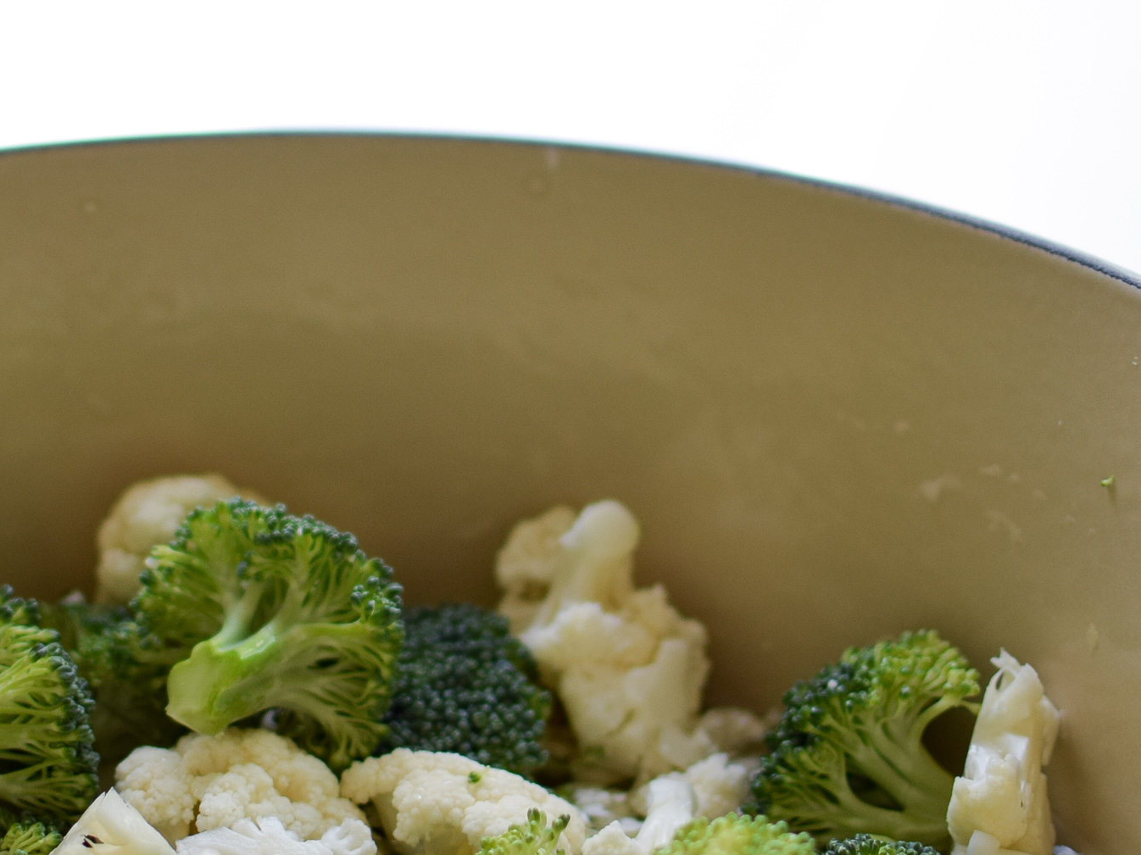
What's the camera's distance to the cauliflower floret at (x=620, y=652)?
0.515 m.
